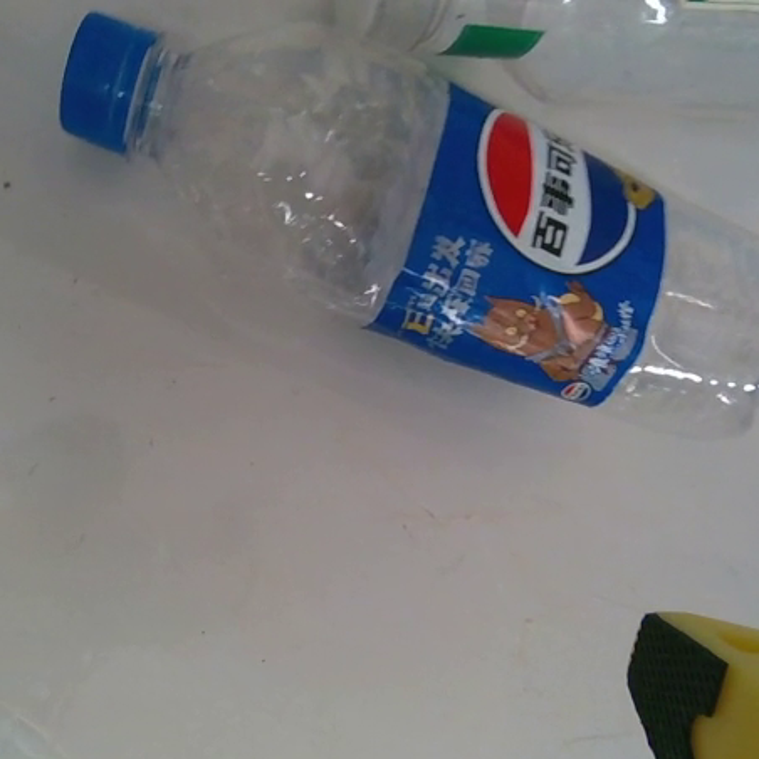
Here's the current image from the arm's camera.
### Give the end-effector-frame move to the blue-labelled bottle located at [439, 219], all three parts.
About 3.5 centimeters right, 4.1 centimeters up and 10.4 centimeters forward.

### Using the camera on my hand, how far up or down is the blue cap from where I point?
The blue cap is 8.0 centimeters up.

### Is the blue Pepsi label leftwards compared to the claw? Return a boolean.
false

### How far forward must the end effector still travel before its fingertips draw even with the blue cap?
Around 10.4 centimeters forward.

